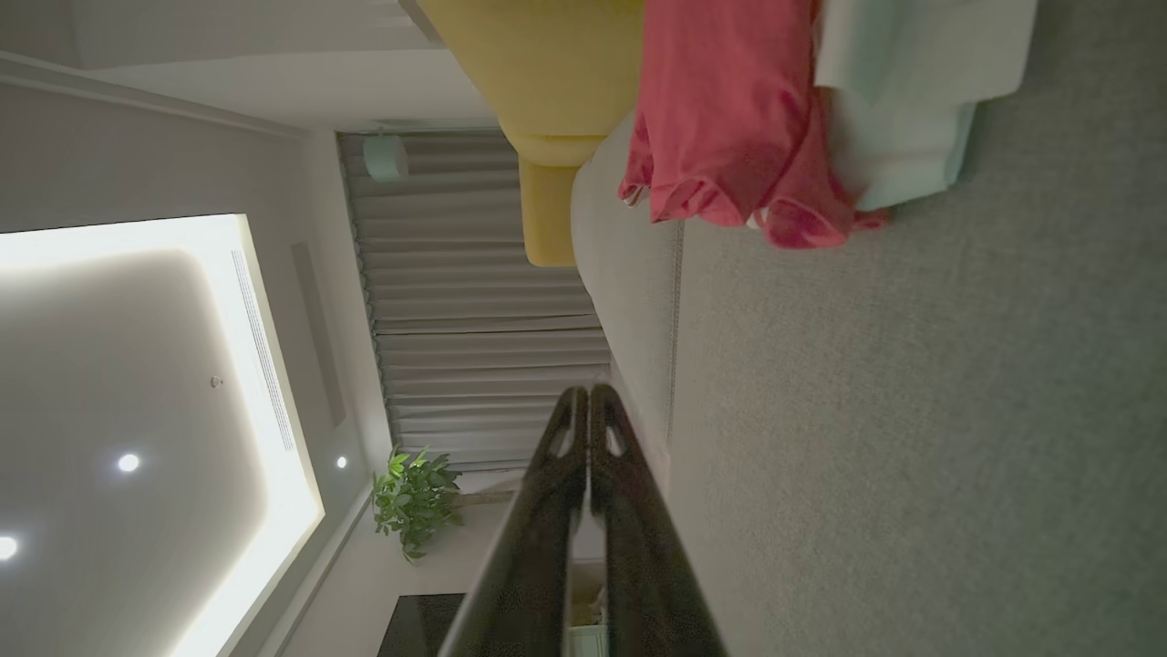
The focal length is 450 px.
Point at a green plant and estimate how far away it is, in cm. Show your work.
Location: (415, 489)
Endpoints: (416, 457), (418, 558)
Size in pixels = √((418 − 416)² + (558 − 457)²) = 101 px
Actual size ≈ 73.0 cm
Distance = focal length × actual size / size in pixels = 450 × 73.0 / 101 = 325.2 cm
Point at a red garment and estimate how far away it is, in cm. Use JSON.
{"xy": [727, 151], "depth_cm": 14.5}
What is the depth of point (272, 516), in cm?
298.3
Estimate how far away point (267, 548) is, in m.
2.914
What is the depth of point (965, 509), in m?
0.121
